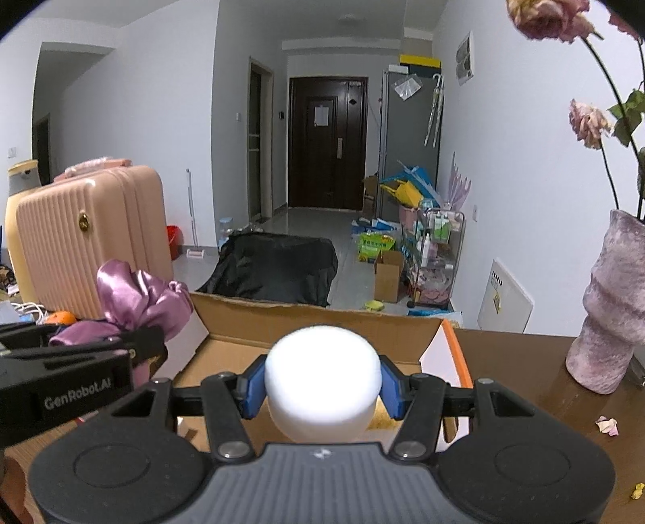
**What's the camera depth reading for the surface at column 285, row 208?
A. 457 cm B. 290 cm**
A

**How far is the surface at column 422, row 218 from where the picture was taken?
A. 91 cm B. 183 cm**
B

**Estimate the camera's range to the surface at column 135, row 500.
A. 5 cm B. 3 cm**
B

**Give me the depth of the surface at column 309, row 283.
A. 191 cm B. 68 cm C. 320 cm D. 114 cm**
D

**Tell me the distance from the viewpoint to the surface at column 413, row 298.
A. 356 cm B. 196 cm C. 108 cm D. 645 cm**
B

